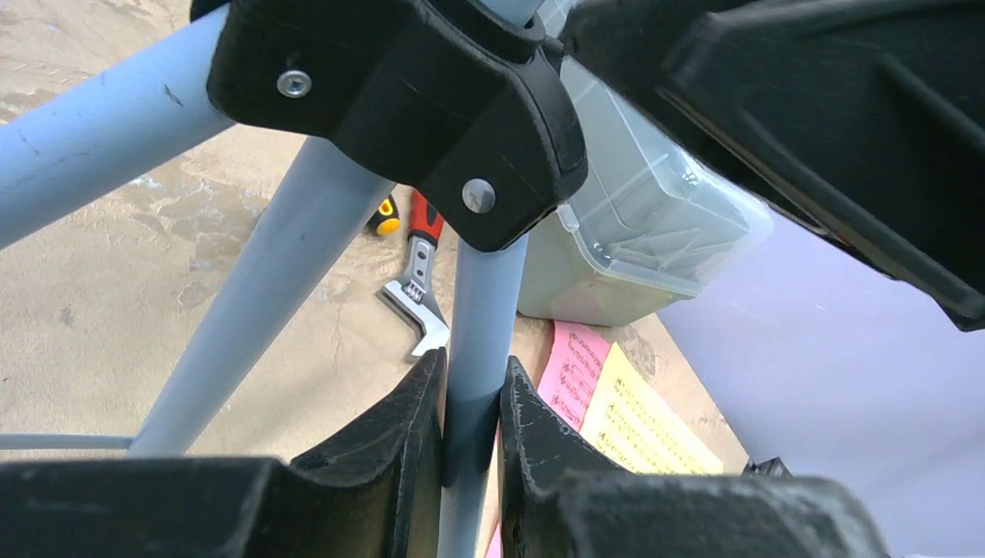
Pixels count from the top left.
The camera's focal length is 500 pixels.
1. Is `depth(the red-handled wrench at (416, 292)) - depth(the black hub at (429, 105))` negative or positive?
Positive.
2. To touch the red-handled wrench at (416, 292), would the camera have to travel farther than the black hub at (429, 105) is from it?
Yes.
